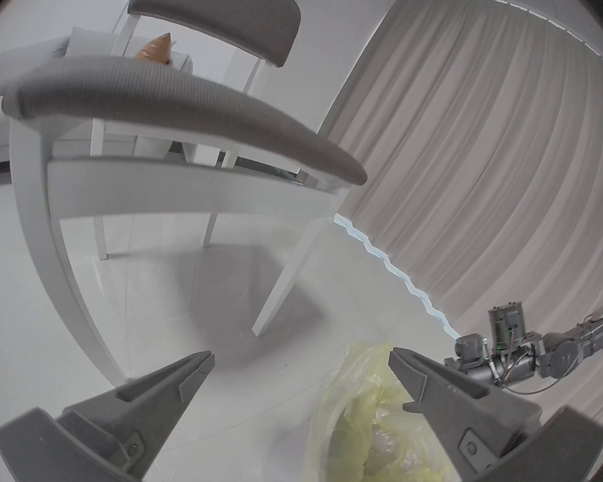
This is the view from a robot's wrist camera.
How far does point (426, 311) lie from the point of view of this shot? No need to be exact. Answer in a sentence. In this image, the depth of point (426, 311) is roughly 1044 mm.
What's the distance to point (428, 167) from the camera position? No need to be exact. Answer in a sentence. The distance from the camera to point (428, 167) is 1158 mm.
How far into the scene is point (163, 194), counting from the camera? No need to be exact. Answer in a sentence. Measured from the camera, point (163, 194) is 123 mm away.
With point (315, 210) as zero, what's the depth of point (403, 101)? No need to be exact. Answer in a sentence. The offset in depth of point (403, 101) relative to point (315, 210) is 977 mm.
